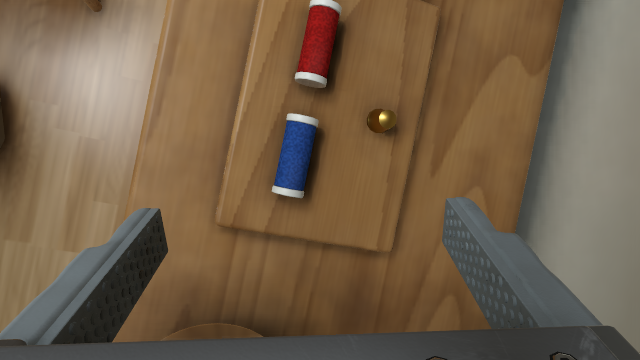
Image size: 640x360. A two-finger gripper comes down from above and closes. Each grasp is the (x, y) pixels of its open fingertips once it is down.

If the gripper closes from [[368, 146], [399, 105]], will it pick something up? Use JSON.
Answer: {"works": true}

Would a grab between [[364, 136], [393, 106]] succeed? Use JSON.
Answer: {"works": true}

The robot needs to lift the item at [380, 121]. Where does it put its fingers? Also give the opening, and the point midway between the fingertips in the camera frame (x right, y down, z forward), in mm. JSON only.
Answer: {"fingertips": [[374, 95], [382, 145]], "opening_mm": 38, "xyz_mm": [44, -45, 307]}

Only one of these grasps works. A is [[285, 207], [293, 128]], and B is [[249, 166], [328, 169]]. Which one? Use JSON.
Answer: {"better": "B", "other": "finger_hits_object"}

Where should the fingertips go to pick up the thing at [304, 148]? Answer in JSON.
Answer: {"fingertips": [[262, 149], [320, 161]]}

